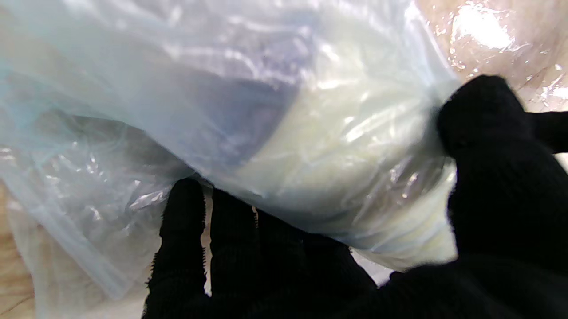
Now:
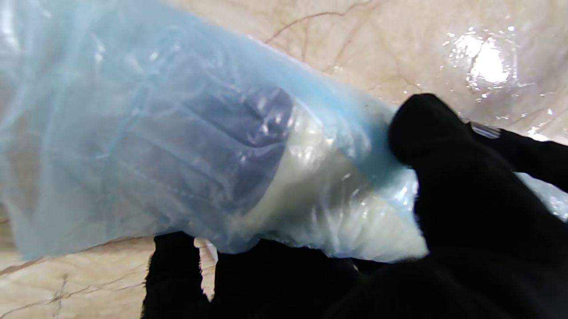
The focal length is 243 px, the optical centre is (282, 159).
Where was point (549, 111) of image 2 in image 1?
[557, 67]
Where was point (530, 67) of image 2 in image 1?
[517, 28]
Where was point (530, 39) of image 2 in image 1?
[507, 0]
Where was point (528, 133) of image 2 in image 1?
[540, 95]
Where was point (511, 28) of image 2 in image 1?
out of view
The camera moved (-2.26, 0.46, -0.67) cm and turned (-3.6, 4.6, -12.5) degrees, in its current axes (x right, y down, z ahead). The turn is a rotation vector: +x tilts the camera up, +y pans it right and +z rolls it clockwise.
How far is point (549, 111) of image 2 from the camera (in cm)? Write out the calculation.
Match in image 1: (557, 67)
Lens distortion: too large to triangulate
Estimated depth ≈ 26.9 cm
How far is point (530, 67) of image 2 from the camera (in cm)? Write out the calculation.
Match in image 1: (517, 28)
Lens distortion: too large to triangulate
Estimated depth ≈ 20.5 cm
